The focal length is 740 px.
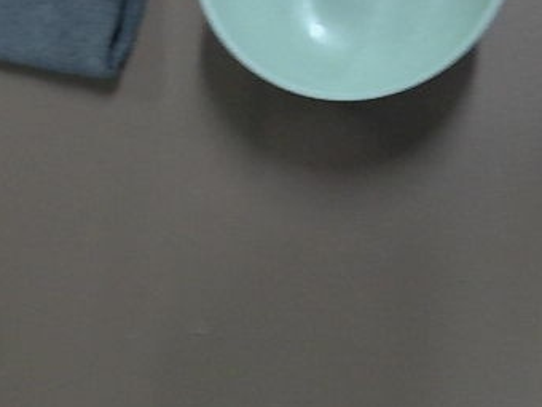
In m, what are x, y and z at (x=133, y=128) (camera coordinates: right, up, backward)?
(-0.072, 0.039, -0.390)

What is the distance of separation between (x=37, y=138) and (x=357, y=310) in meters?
0.190

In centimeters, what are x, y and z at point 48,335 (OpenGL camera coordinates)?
(-11.4, -6.8, -39.4)

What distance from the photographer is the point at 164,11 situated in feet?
1.277

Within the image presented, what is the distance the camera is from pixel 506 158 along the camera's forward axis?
0.361 m

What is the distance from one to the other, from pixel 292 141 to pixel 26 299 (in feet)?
0.526

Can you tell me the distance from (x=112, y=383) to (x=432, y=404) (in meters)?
0.162

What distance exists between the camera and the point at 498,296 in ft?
1.183

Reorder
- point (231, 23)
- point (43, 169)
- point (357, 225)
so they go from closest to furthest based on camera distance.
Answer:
point (231, 23), point (357, 225), point (43, 169)

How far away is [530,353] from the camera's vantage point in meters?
0.358

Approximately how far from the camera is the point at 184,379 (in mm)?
383

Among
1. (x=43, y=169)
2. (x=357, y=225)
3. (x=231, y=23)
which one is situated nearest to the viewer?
(x=231, y=23)

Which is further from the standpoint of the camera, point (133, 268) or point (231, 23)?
point (133, 268)

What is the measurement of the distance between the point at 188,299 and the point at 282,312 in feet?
0.160

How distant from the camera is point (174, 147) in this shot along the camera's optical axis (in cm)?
38.7

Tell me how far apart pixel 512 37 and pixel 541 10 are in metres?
0.020

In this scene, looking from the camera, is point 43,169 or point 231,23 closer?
point 231,23

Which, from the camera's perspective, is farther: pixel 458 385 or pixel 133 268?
pixel 133 268

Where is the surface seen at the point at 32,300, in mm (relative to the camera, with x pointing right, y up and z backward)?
(-123, -50, -396)

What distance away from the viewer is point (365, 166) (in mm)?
372

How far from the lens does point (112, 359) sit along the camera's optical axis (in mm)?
389

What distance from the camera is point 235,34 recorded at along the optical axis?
34.3 centimetres

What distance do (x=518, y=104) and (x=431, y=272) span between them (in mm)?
95
